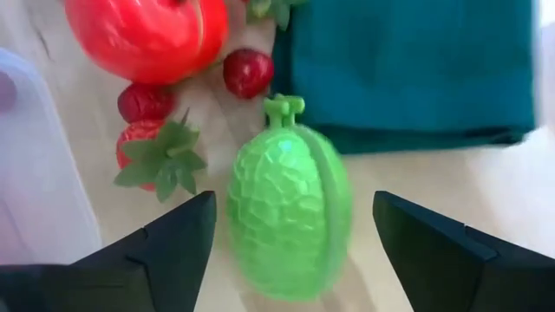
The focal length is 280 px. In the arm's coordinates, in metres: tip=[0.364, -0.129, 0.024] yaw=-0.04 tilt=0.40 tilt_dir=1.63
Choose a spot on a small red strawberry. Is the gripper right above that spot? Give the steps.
Small red strawberry: pixel (247, 63)
Going straight down, the gripper lands at: (304, 203)
Gap right in the image ~ -0.023 m
Gap up in the image ~ 0.059 m
Image right, in the arm's axes = (cos(yaw), sin(yaw)) = (cos(-0.04), sin(-0.04)) = (0.999, -0.040)
Image up, in the arm's axes = (-sin(yaw), cos(yaw)) = (0.040, 0.999)
Move = gap right * image right + gap up * image up = -0.023 * (0.999, -0.040) + 0.059 * (0.040, 0.999) = (-0.021, 0.060) m
New position = tip + move = (0.364, -0.129) + (-0.021, 0.060) = (0.343, -0.069) m
Distance to move = sqrt((-0.021)**2 + 0.060**2) = 0.064 m
Lined up (within 0.02 m)? 0.064 >= 0.02, so no
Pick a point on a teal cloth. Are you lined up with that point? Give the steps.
Teal cloth: pixel (408, 69)
Going straight down, the gripper lands at: (304, 203)
Gap right in the image ~ 0.050 m
Gap up in the image ~ 0.060 m
Image right, in the arm's axes = (cos(yaw), sin(yaw)) = (cos(-0.04), sin(-0.04)) = (0.999, -0.040)
Image up, in the arm's axes = (-sin(yaw), cos(yaw)) = (0.040, 0.999)
Move = gap right * image right + gap up * image up = 0.050 * (0.999, -0.040) + 0.060 * (0.040, 0.999) = (0.052, 0.058) m
New position = tip + move = (0.364, -0.129) + (0.052, 0.058) = (0.416, -0.071) m
Distance to move = sqrt(0.052**2 + 0.058**2) = 0.078 m
Lined up (within 0.02 m)? 0.078 >= 0.02, so no
